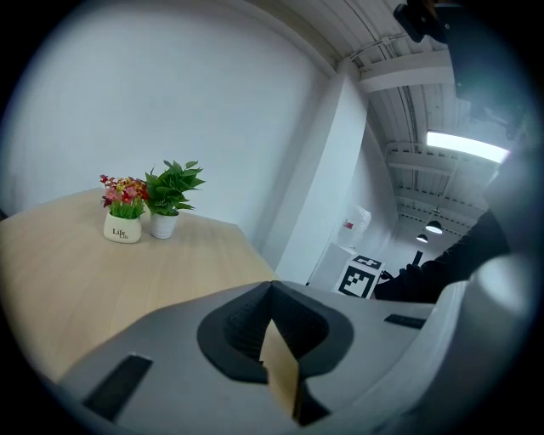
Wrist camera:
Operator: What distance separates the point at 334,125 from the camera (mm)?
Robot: 912 mm.
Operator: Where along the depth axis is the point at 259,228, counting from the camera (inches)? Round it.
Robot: 45 in.
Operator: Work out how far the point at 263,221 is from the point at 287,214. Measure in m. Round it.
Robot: 0.23 m.
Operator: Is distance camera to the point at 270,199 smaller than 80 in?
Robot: Yes.
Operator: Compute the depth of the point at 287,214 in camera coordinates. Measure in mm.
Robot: 1085 mm.
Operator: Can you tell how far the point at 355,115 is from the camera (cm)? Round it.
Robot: 103 cm.
